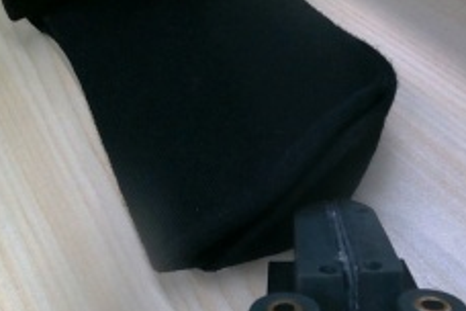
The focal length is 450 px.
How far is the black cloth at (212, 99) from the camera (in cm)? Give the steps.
Physical span ~ 7.4 cm
Endpoints: (108, 151), (346, 33)
Span in pixels = sqrt((346 - 108)**2 + (151 - 33)**2) = 266 px
Distance = focal length * physical span / span in pixels = 450 * 7.4 / 266 = 12.5 cm
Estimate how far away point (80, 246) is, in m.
0.12
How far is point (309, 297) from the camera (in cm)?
6.5
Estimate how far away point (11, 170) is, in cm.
14.2
